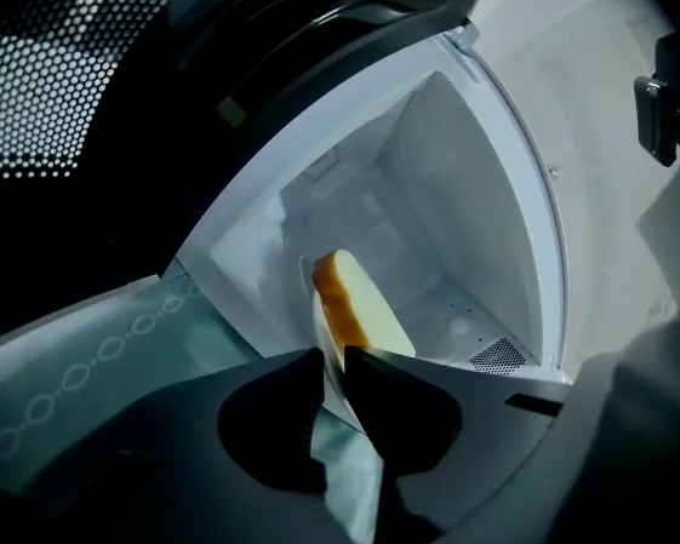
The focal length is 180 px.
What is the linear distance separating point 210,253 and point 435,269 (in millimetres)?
384

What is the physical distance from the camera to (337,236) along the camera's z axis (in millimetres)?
354

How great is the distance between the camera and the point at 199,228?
93 mm

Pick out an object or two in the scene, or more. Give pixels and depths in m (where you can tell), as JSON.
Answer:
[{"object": "teal-patterned plate", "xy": [326, 341]}, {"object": "orange-brown crust", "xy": [340, 302], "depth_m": 0.119}]

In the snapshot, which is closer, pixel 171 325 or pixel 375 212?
pixel 171 325

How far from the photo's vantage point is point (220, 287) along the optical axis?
11.0 centimetres

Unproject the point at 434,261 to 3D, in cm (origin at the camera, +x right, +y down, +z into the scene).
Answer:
(19.4, -2.1, 35.4)

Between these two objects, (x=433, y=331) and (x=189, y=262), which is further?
(x=433, y=331)

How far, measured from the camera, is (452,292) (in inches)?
12.48

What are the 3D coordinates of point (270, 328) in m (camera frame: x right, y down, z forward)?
(-0.048, 0.040, 0.121)

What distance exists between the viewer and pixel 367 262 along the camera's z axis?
37.3cm

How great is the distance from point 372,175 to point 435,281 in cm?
25.2

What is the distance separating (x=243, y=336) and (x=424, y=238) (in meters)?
0.336

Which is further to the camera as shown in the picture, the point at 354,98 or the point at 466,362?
the point at 466,362

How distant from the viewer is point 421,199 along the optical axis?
0.264 metres

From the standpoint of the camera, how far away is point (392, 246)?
35.5 cm

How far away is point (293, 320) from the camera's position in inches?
5.33

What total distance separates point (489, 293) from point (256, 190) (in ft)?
1.022
